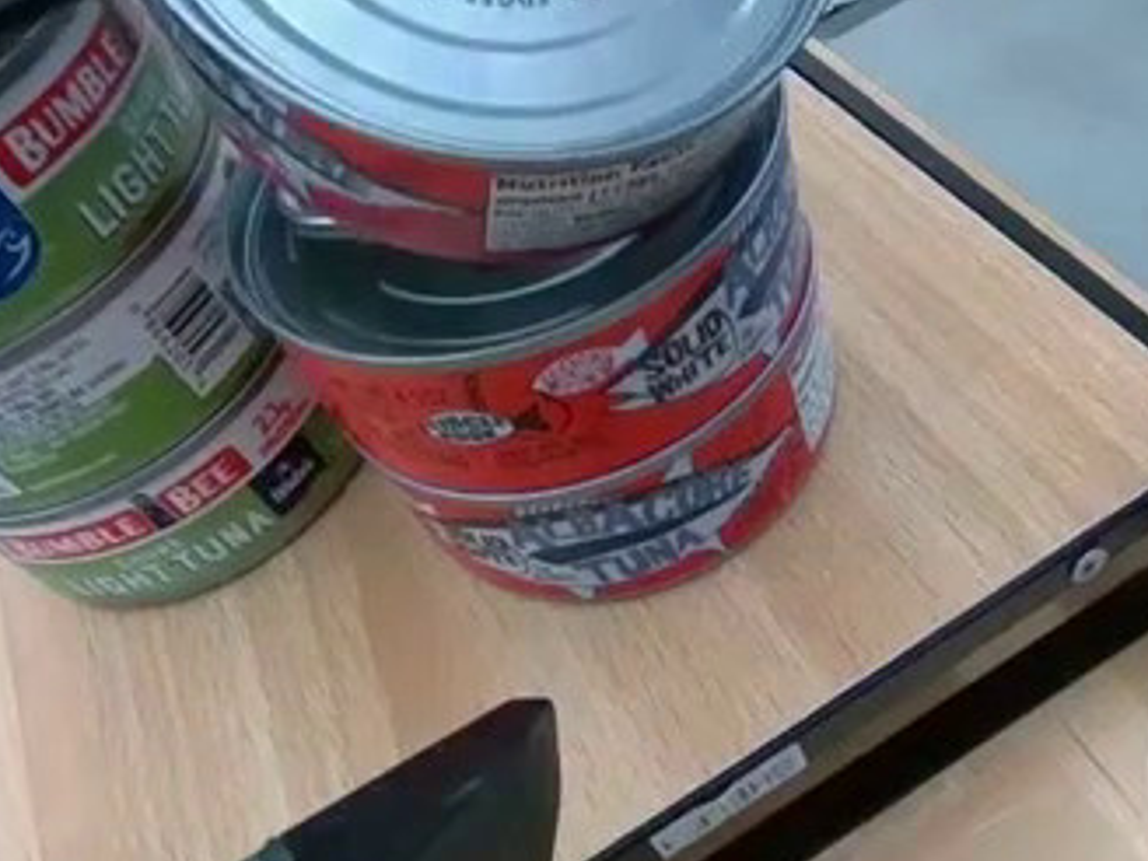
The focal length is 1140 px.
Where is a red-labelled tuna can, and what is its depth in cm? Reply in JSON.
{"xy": [512, 379], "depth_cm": 15.9}
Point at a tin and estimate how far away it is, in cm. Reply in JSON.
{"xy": [551, 82], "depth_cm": 13.5}
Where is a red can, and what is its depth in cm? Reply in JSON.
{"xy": [614, 540], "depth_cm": 18.9}
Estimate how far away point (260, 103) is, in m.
0.138
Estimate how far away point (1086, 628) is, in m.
0.215
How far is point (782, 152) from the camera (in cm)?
17.2
